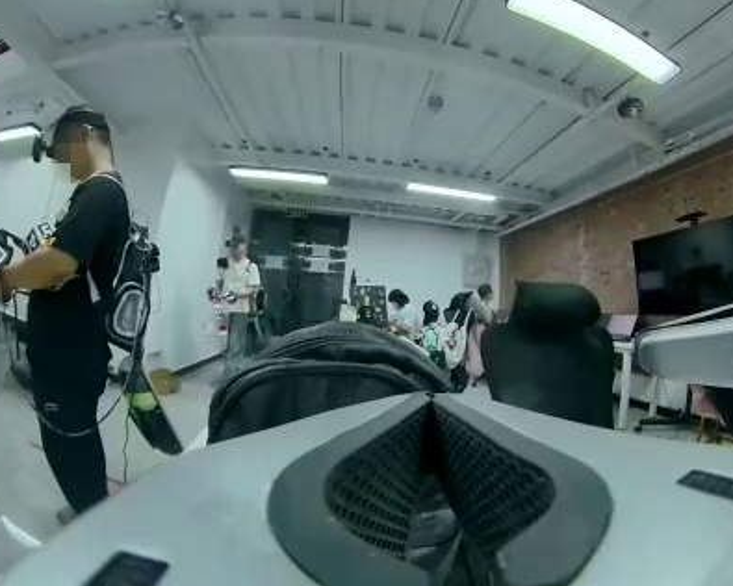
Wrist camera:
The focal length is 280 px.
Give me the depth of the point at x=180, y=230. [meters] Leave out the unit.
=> 2.97
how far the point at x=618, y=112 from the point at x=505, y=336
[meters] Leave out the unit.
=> 2.03
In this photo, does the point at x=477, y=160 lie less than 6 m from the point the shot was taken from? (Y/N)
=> Y.
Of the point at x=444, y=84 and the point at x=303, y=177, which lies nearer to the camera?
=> point at x=444, y=84
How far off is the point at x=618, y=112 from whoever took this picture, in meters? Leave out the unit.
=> 1.24
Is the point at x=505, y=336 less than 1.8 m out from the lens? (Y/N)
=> Y.
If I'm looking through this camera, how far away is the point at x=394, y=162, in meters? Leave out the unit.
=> 3.43
